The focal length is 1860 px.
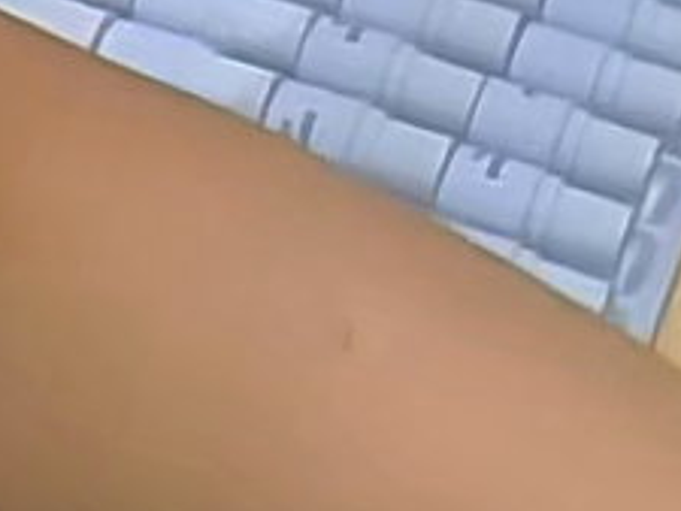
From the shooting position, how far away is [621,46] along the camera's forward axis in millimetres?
588

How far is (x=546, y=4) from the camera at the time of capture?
60.0cm

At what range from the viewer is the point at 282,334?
0.255 meters

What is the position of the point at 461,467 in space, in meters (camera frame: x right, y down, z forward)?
(0.016, 0.028, 0.243)

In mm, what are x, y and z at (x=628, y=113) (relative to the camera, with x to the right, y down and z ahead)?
(88, -43, 569)

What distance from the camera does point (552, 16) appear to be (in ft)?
1.958

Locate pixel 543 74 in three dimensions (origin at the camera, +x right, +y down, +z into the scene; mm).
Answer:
(63, -56, 578)

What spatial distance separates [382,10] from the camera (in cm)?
58.5

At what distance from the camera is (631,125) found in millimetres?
566

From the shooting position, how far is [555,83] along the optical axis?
0.575 meters

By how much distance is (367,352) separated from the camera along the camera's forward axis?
0.825 ft

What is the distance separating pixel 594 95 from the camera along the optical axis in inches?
22.48
